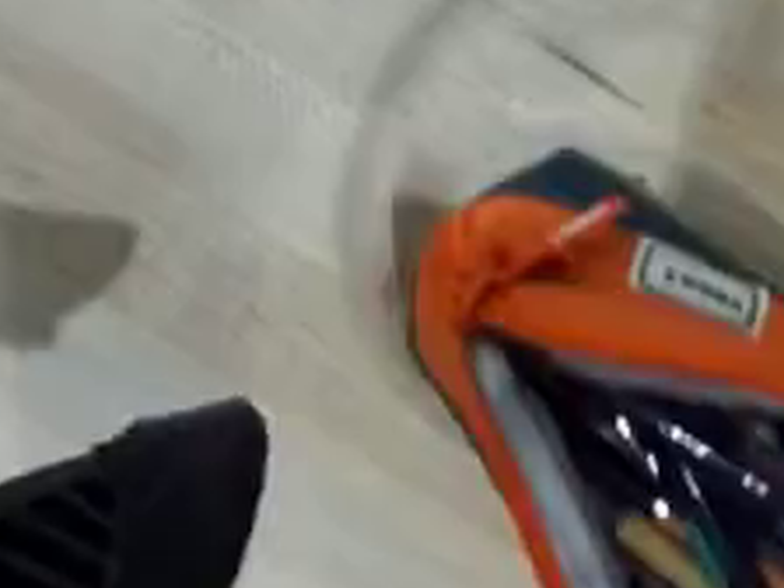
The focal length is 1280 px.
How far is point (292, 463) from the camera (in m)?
0.397
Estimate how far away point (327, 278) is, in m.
0.382
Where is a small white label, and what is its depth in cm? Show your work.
Pixel: (677, 274)
Edges: (633, 259), (764, 310)
Span in pixels = √((764 − 633)² + (310 − 259)²) = 141 px
Real span ≈ 3.6 cm
Depth = focal length × real span ÷ span in pixels = 1280 × 3.6 ÷ 141 = 32.7 cm
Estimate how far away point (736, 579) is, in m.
0.362
